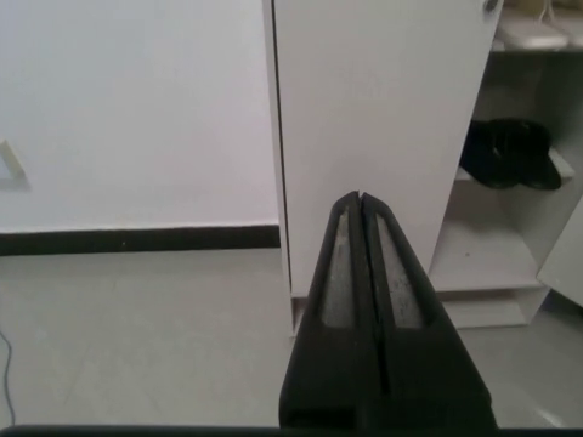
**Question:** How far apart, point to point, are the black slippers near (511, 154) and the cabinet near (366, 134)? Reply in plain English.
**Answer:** approx 0.311 m

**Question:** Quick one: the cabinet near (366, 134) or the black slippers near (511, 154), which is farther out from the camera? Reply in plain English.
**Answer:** The black slippers, I'd say.

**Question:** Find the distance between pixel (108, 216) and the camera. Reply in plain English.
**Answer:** The camera is 0.922 m from pixel (108, 216).

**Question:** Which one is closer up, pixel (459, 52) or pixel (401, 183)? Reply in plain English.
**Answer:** Pixel (459, 52) is in front.

